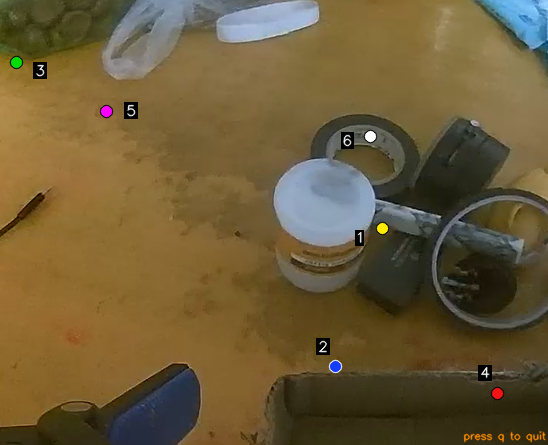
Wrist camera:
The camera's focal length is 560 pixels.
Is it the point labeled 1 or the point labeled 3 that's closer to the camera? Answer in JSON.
{"result": "point labeled 1"}
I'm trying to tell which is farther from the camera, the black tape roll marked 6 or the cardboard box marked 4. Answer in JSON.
{"result": "black tape roll"}
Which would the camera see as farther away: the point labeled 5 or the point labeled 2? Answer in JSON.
{"result": "point labeled 5"}
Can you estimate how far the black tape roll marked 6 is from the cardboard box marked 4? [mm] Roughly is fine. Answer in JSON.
{"result_mm": 203}
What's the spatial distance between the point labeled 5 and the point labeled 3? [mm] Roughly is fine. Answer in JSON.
{"result_mm": 122}
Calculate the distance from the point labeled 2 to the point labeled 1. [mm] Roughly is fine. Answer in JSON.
{"result_mm": 97}
